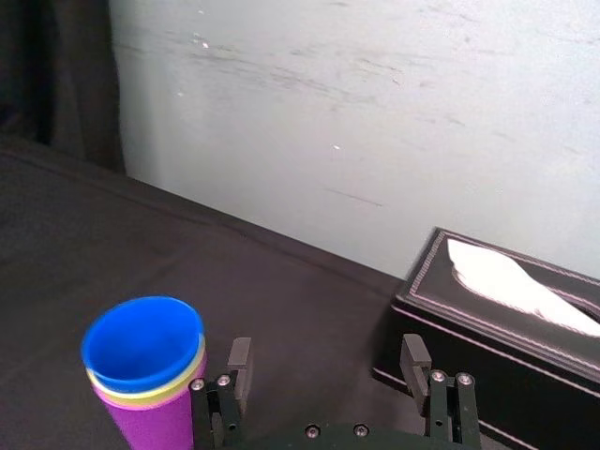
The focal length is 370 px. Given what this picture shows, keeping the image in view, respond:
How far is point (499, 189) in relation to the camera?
57.4cm

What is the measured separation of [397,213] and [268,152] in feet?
0.96

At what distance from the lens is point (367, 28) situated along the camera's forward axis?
0.57m

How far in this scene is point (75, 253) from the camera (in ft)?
1.42

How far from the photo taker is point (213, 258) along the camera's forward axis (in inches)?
17.50

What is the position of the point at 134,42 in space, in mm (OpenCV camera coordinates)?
(-381, -425, 826)

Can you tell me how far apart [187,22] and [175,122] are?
0.22m

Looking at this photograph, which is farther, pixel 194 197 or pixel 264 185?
pixel 194 197

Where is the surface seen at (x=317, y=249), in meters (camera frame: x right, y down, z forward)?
(0.018, 0.024, 0.475)

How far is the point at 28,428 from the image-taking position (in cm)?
26.3

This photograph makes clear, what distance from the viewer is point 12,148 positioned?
667 mm

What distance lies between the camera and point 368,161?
66.4 cm

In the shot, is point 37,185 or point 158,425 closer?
point 158,425

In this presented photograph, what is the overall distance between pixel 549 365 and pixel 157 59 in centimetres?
88.8

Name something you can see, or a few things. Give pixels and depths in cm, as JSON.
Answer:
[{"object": "blue cup", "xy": [143, 342], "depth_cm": 24.4}]

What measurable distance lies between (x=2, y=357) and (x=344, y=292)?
31.9 cm

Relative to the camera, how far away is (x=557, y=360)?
0.765 ft

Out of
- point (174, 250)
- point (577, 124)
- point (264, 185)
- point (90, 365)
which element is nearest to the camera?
point (90, 365)
